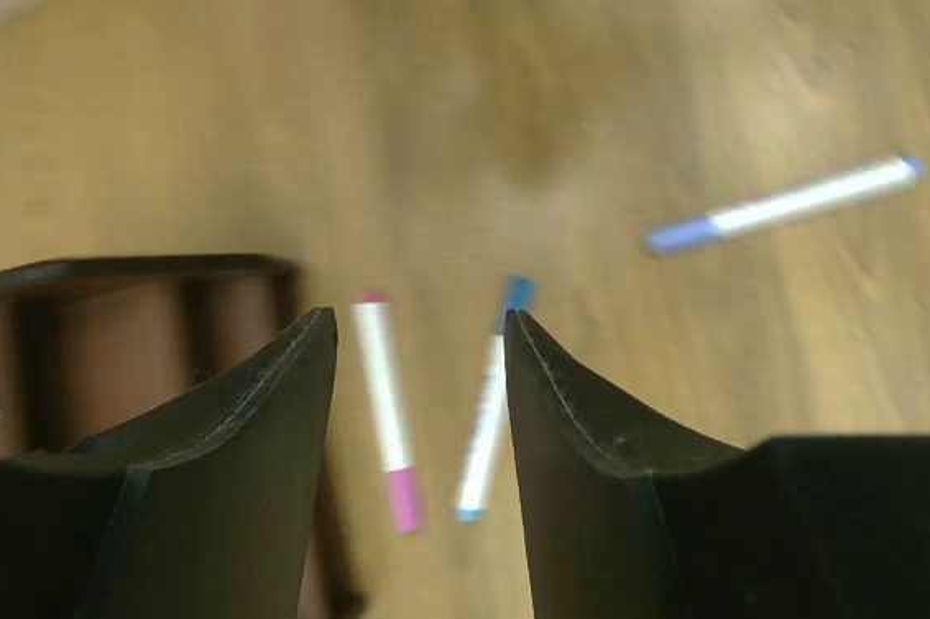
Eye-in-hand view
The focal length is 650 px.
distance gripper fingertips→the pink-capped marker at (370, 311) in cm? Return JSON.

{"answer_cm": 21.7}

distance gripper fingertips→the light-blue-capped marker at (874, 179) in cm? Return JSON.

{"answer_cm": 26.8}

